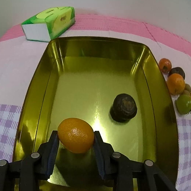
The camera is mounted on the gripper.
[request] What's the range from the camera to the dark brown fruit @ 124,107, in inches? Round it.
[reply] about 6 inches
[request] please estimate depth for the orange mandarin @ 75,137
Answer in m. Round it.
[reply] about 0.10 meters
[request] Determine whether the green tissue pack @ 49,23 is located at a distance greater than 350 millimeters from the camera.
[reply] no
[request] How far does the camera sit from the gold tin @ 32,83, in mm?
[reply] about 121 millimeters
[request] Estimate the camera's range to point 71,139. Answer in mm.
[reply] about 98 millimeters
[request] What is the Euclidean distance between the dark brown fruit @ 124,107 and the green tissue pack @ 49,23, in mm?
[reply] about 236 millimeters
